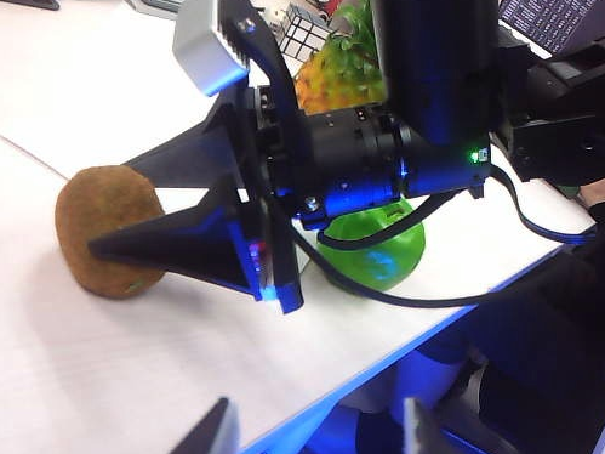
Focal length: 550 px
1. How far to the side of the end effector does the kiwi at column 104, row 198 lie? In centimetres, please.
Laterally, the kiwi at column 104, row 198 lies away from the gripper tips by 13.1 centimetres left.
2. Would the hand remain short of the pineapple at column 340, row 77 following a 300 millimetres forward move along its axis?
yes
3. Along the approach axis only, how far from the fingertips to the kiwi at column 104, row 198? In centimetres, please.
Looking down the gripper's axis, the fingertips are behind the kiwi at column 104, row 198 by 18.1 centimetres.
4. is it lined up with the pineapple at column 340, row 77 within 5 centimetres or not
no
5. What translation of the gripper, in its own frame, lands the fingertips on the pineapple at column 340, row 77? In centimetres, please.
Measured from the fingertips in the gripper's own frame, the pineapple at column 340, row 77 lies 2.4 centimetres left, 7.2 centimetres down and 41.1 centimetres forward.
